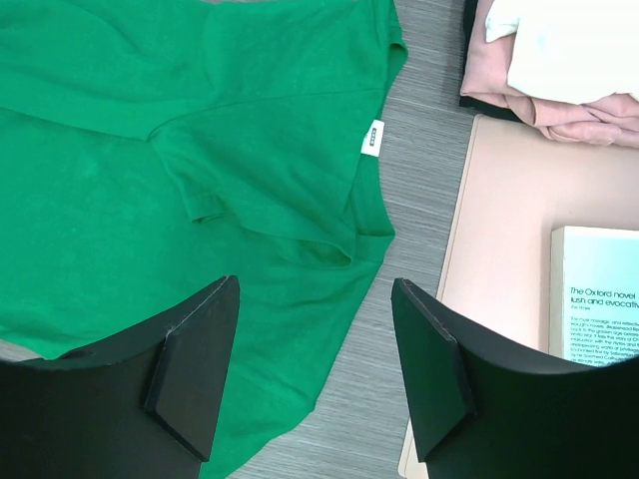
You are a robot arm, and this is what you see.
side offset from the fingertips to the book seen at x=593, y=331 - 8.0 inches to the right
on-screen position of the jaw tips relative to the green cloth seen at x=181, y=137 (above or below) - below
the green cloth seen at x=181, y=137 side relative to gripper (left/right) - left
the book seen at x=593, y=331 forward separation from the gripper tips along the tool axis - 1.9 inches
